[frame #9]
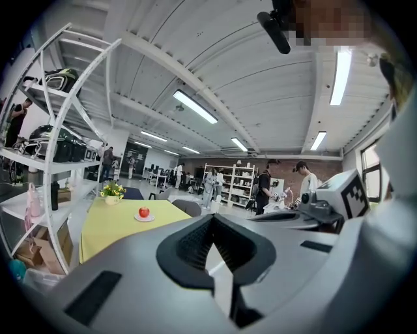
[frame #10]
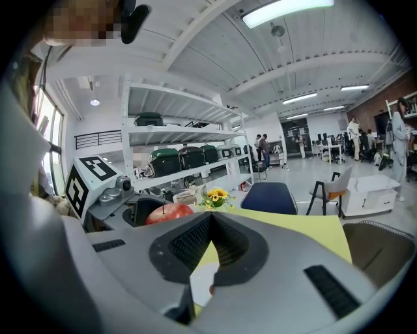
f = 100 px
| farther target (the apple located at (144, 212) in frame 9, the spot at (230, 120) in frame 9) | The spot at (230, 120) in frame 9 |
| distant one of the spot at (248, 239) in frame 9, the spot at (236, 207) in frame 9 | The spot at (236, 207) in frame 9 |
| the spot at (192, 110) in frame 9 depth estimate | 8.6 feet |
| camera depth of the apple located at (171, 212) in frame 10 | 0.4 feet |
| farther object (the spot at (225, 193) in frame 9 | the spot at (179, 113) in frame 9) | The spot at (225, 193) in frame 9 |
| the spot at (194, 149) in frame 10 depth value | 3.6 feet |
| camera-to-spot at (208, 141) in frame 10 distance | 6.5 feet |
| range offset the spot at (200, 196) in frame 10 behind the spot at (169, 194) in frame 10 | 0.8 feet |
